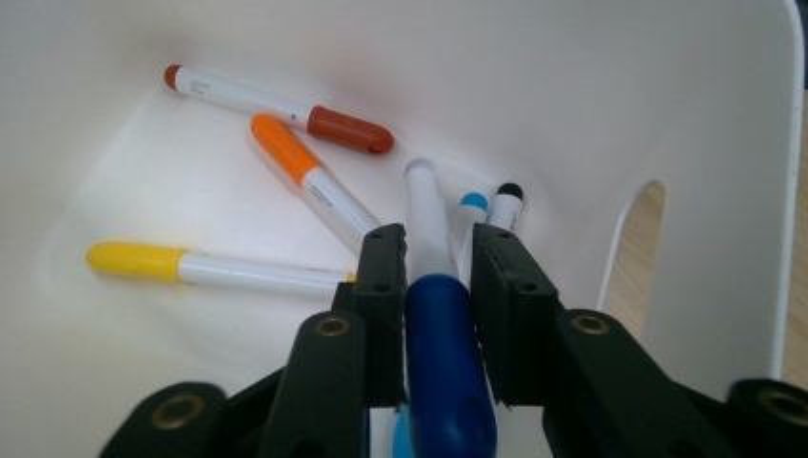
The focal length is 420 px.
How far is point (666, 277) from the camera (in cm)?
10.9
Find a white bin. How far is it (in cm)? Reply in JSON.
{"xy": [587, 98], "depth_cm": 16.2}
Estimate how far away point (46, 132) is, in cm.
19.4
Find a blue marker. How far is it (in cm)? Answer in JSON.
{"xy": [452, 426], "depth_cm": 7.5}
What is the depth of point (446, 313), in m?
0.093
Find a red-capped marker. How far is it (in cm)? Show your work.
Location: (332, 126)
Edge pixels: (167, 71), (391, 145)
Size in the image = √((391 − 167)² + (145 − 71)²) = 236 px
Actual size ≈ 13.2 cm
Distance from the camera = focal length × actual size / size in the image = 420 × 13.2 / 236 = 23.5 cm
